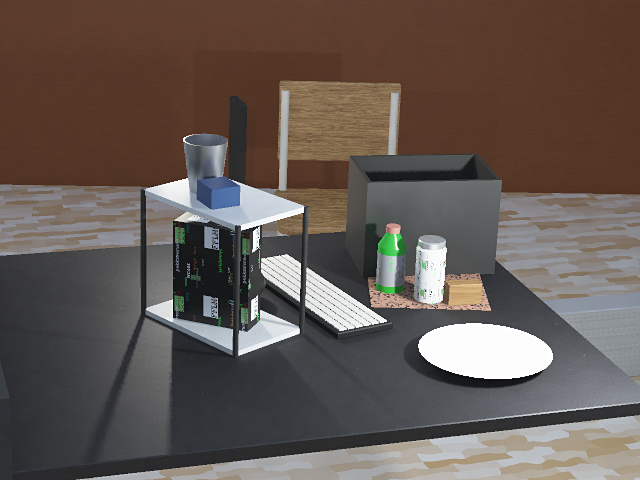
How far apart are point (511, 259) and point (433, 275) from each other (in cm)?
295.7

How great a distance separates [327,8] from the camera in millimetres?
6522

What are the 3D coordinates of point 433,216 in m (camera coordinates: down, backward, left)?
(-0.051, -3.283, -0.248)

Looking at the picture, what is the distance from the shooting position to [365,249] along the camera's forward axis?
328.1 cm

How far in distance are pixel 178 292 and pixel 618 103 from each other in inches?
163.32

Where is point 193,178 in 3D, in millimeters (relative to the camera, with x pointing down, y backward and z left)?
(-121, -2953, 248)

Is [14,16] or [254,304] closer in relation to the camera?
[254,304]

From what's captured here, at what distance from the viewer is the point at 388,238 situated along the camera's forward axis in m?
3.19

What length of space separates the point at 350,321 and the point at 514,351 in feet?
1.10

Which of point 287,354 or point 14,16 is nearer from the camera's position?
point 287,354

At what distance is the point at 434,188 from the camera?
3.26m

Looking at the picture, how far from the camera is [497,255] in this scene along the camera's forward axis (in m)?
6.08

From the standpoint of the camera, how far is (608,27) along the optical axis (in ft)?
21.76

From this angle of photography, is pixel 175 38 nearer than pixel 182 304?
No

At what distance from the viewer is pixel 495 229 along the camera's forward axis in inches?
130.73

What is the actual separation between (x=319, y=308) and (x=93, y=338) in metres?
0.47

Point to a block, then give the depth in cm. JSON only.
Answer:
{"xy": [463, 292], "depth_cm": 316.3}

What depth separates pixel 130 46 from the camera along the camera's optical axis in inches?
256.86
